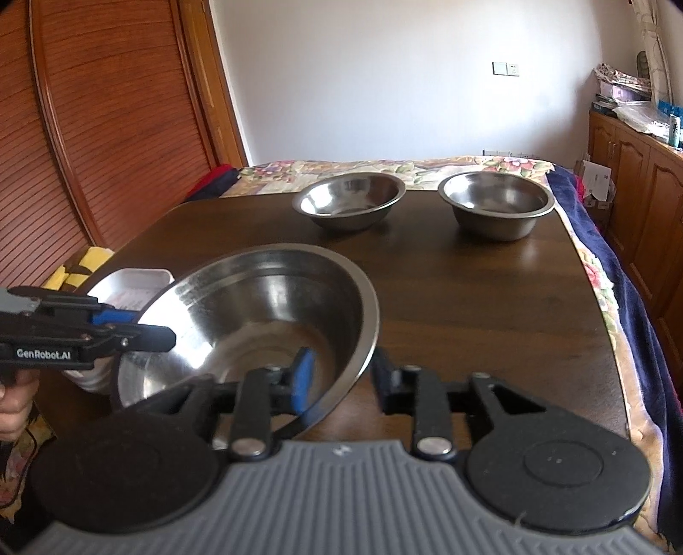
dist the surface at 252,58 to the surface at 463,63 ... 57.2 in
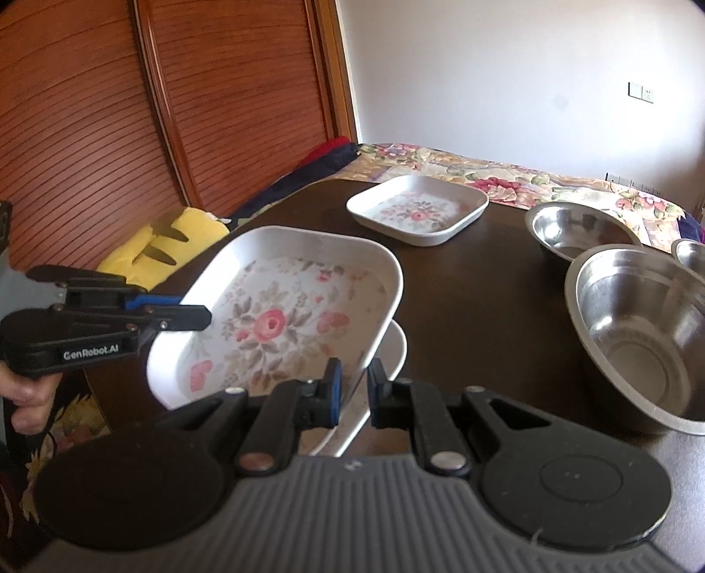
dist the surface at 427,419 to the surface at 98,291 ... 8.4 in
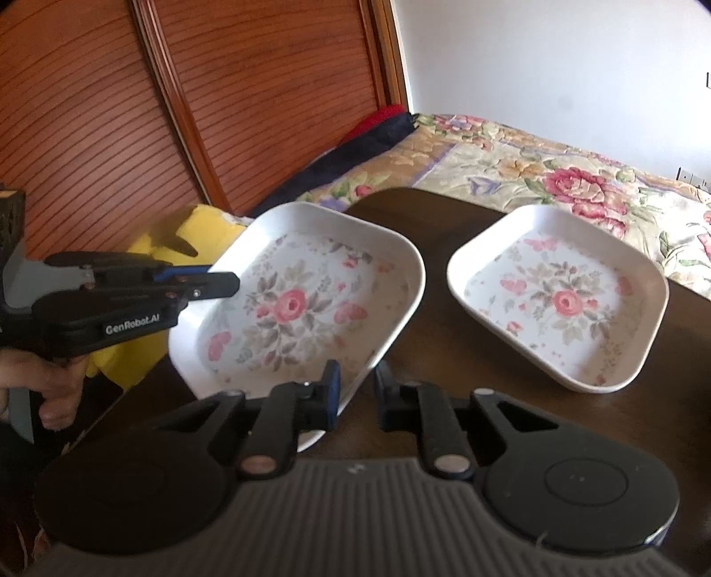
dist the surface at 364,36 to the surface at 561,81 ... 45.7 in
